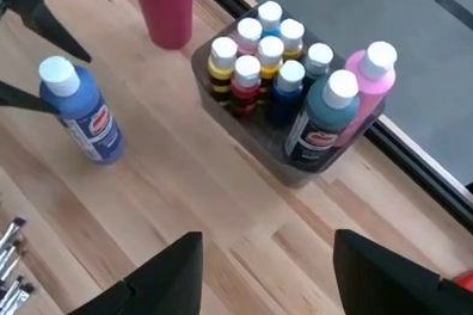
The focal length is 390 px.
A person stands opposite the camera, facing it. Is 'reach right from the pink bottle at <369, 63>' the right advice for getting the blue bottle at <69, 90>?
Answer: Yes
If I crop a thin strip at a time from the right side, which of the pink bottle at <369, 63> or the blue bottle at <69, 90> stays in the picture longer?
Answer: The blue bottle
